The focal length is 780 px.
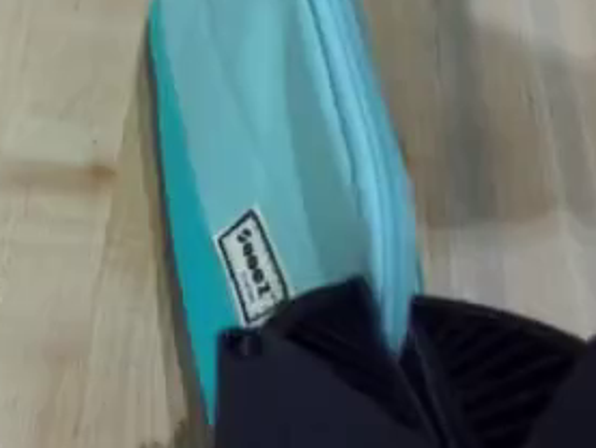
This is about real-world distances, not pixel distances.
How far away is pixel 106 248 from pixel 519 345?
0.175 meters

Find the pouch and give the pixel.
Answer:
(261, 119)

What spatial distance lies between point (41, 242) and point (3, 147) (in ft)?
0.146

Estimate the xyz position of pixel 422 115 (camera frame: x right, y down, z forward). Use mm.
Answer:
(54, -48, 359)

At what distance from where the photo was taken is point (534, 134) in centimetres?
36.9

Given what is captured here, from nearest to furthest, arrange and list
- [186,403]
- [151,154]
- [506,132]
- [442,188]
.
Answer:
1. [186,403]
2. [151,154]
3. [442,188]
4. [506,132]

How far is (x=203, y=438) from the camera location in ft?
0.866

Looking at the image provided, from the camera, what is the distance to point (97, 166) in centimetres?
30.3

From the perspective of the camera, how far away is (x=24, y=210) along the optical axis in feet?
0.938

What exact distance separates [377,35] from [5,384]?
9.08 inches

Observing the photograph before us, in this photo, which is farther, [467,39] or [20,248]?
[467,39]

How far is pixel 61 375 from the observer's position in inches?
10.28

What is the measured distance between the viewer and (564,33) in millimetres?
406

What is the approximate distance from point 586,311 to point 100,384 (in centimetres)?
19.5

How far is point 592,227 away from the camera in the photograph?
1.151 feet

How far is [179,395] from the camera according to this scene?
26.9cm

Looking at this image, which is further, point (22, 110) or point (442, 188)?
point (442, 188)

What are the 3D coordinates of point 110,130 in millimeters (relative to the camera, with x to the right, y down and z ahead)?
(-76, -38, 312)
